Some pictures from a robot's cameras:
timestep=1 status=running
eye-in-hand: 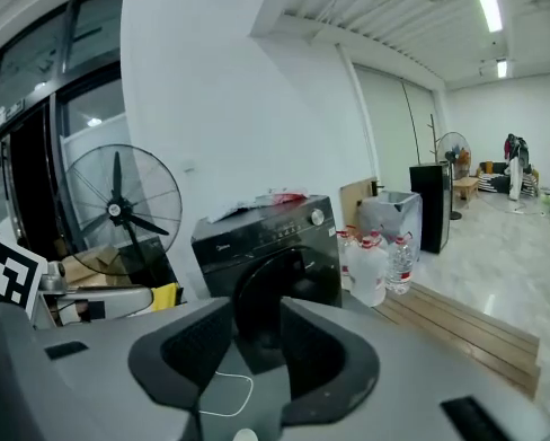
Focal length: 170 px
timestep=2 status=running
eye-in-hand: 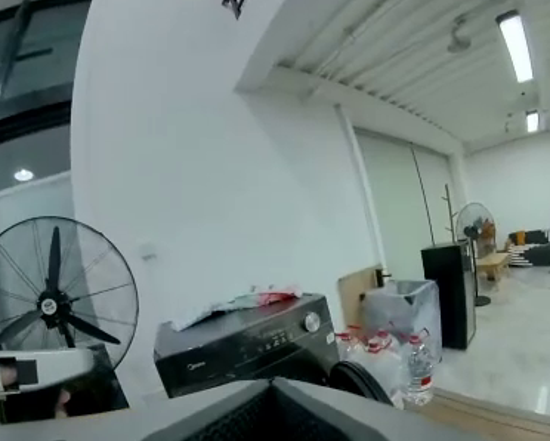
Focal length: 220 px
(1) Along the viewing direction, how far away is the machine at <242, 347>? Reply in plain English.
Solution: 54.7 centimeters.
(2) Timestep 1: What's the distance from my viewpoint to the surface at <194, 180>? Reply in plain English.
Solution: I'd say 111.6 centimeters.
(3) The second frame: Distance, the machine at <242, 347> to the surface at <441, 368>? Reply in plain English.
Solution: The distance is about 191.2 centimeters.
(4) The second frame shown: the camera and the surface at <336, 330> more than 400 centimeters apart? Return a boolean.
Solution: false
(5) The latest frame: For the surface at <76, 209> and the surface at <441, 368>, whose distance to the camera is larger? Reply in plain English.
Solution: The farther one is the surface at <441, 368>.
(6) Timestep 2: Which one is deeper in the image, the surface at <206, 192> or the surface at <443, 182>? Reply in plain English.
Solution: I'd go with the surface at <443, 182>.
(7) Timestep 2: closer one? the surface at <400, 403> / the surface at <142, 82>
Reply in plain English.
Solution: The surface at <400, 403> is in front.
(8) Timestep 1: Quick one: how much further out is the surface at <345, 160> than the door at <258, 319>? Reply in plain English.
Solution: 98.7 centimeters, approximately.
